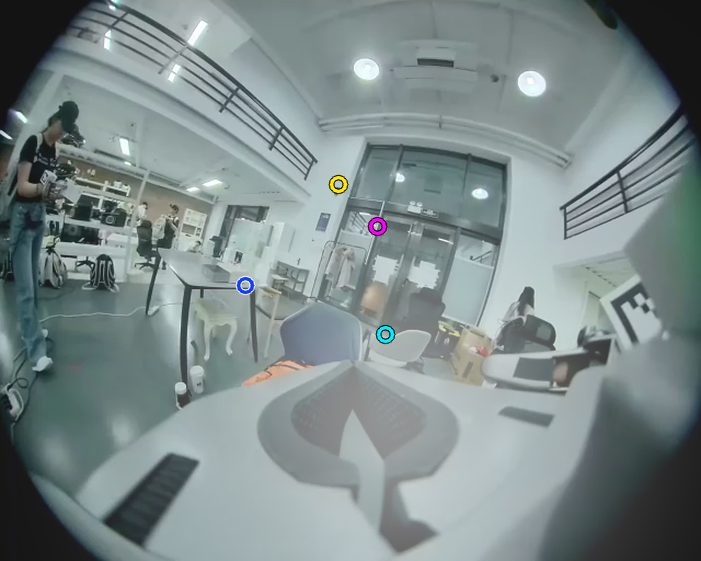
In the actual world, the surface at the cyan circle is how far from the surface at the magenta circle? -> 2.36 meters
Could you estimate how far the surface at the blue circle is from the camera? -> 1.06 meters
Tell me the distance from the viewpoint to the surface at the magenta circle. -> 3.60 meters
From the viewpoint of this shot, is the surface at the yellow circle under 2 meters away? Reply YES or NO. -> NO
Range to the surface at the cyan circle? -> 3.22 meters
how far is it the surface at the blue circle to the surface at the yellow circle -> 3.63 meters
